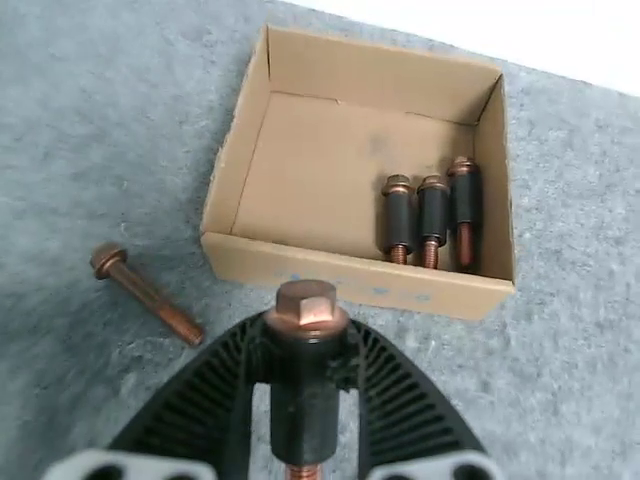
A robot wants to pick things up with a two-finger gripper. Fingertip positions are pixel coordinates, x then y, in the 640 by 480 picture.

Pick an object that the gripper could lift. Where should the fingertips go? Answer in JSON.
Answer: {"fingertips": [[95, 291], [135, 244]]}

